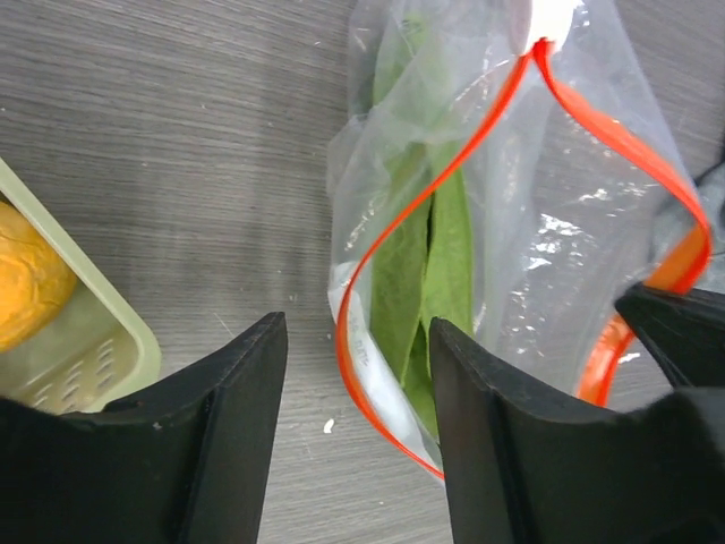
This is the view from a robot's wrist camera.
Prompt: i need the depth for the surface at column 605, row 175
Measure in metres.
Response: 0.383

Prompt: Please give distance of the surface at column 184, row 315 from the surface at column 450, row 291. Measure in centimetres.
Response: 13.8

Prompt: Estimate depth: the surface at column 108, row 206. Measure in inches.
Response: 8.4

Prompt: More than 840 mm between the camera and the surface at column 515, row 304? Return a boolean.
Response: False

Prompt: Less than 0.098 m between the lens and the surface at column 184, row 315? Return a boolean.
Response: False

